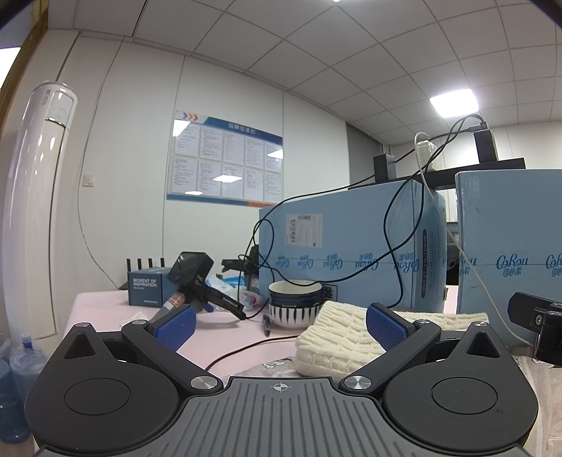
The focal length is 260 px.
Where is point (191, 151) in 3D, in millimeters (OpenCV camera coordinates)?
(-789, -772, 2058)

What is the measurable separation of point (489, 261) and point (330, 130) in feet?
10.895

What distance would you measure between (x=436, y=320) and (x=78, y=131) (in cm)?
229.0

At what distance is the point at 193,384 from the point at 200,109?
98.23 inches

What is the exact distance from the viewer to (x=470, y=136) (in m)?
3.081

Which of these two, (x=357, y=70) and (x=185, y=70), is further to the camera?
(x=357, y=70)

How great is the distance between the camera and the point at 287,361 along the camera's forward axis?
303mm

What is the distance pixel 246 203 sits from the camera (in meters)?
2.415

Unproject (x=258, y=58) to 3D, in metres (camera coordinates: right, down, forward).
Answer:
(-0.246, -1.809, 2.118)

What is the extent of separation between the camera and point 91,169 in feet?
4.952

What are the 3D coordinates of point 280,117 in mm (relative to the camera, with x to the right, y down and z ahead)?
(-40, -1384, 2688)

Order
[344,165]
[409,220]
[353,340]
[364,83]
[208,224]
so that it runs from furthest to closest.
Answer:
[344,165] → [364,83] → [208,224] → [409,220] → [353,340]

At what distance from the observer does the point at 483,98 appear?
2175 millimetres

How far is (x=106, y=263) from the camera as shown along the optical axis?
1.594 metres

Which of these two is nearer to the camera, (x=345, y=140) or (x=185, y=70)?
(x=185, y=70)

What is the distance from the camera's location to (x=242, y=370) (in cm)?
32.3

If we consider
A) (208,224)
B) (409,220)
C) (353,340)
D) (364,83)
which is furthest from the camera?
(364,83)

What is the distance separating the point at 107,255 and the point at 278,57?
2323 millimetres

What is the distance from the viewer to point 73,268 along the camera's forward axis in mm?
1420

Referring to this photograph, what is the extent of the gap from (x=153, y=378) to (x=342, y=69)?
2.937m

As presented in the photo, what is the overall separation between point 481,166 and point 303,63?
251.1cm

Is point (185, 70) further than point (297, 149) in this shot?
No

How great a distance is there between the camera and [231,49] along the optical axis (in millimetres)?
1958
